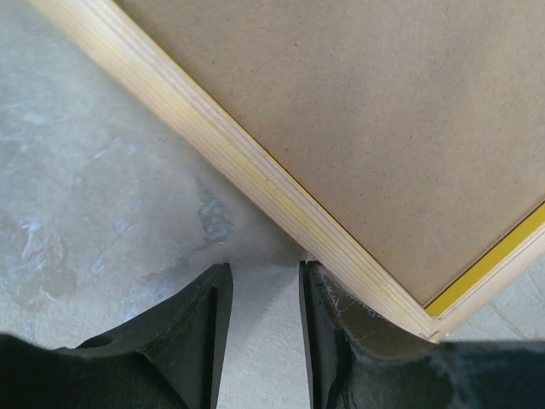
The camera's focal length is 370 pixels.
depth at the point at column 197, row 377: 90 mm
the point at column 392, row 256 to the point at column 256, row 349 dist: 75 mm
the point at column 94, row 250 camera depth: 138 mm
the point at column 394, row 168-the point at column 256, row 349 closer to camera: The point at column 394, row 168
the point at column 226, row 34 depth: 115 mm
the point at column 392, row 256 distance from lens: 157 mm
